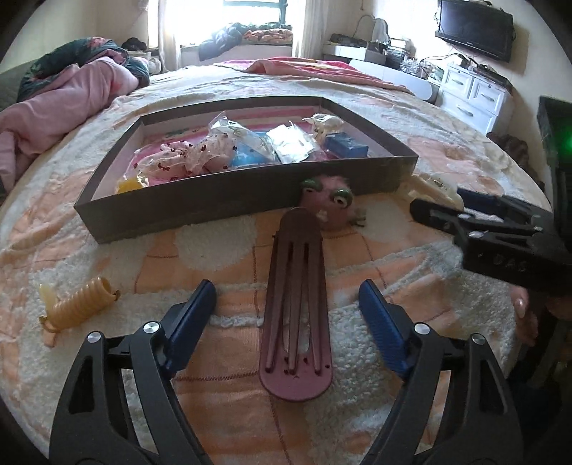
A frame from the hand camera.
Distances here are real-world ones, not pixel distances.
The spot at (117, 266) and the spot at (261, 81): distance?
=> 0.641 meters
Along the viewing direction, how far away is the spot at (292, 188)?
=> 0.156 meters
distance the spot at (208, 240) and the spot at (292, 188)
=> 0.069 meters
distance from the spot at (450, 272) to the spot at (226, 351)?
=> 0.150 meters
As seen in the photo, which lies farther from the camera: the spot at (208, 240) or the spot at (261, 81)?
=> the spot at (261, 81)
